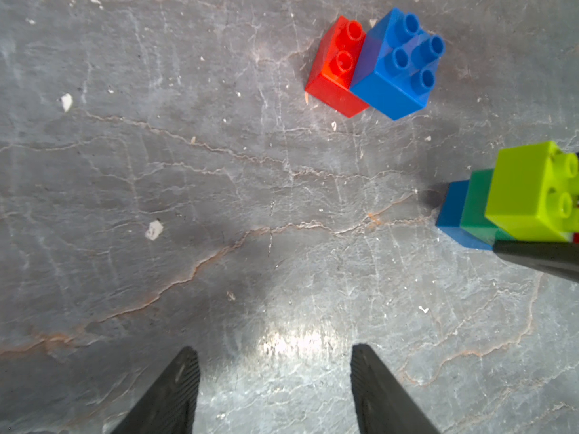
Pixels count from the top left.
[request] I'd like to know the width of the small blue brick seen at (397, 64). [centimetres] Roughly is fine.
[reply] Just about 4cm.
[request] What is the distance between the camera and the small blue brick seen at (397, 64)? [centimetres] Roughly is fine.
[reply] It's about 11cm away.
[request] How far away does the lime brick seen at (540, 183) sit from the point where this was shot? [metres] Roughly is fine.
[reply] About 0.11m.
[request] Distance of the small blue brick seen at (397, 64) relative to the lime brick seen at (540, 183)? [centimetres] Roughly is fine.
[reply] The distance is about 8cm.
